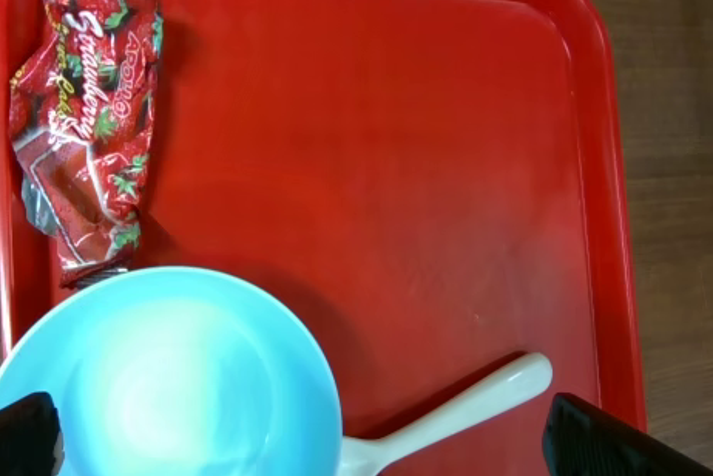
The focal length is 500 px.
Operator: Suppose the image is mirrored top-to-bottom; is the red candy wrapper at (84, 81) then positioned higher in it than the white spoon at (516, 382)? Return JSON.
Robot: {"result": "no"}
Operator: If the white spoon at (516, 382) slid straight toward the gripper, which way would it move across this image, left or right? Return JSON.
Robot: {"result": "left"}
Operator: Which half of a mirrored copy of this photo contains the pale blue bowl at (176, 362), left or right? Return JSON.
Robot: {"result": "right"}
Operator: If this photo were printed on thin paper and viewed through the back against a light, would the white spoon at (516, 382) appear to the right or left of the red candy wrapper at (84, 81)? Return JSON.
Robot: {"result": "left"}
